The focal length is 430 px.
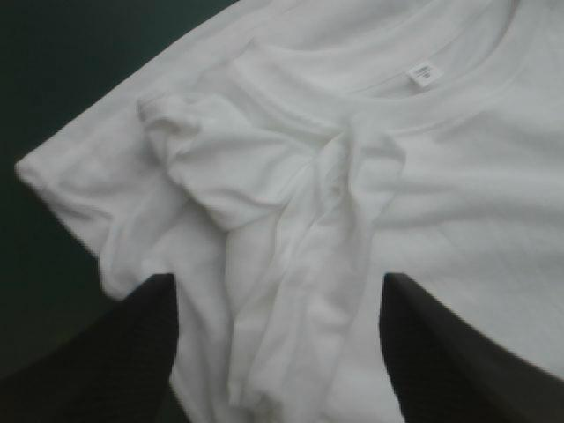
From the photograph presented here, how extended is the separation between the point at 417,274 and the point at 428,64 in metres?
0.118

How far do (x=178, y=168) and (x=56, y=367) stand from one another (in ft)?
0.528

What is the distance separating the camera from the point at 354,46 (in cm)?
24.5

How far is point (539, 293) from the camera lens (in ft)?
0.807

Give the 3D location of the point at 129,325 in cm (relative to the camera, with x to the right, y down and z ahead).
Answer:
(-3.0, 2.7, 8.8)

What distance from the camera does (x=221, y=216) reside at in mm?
221

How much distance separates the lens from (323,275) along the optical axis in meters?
0.225

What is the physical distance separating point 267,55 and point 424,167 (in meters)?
0.106

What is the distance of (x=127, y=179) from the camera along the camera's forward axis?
0.236 m

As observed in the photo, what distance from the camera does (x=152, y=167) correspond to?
0.781 ft

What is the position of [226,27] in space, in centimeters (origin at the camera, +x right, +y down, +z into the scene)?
(-2.9, -9.0, 24.3)

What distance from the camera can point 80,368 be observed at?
7.3cm

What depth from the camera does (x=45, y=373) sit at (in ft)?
0.234

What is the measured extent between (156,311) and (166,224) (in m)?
0.139

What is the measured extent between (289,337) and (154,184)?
107mm

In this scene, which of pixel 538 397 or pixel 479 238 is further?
pixel 479 238

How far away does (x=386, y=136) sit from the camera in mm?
240

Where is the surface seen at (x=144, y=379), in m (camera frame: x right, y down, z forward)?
(-0.029, 0.041, 0.094)

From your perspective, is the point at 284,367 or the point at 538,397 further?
the point at 284,367

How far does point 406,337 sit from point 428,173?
0.518ft
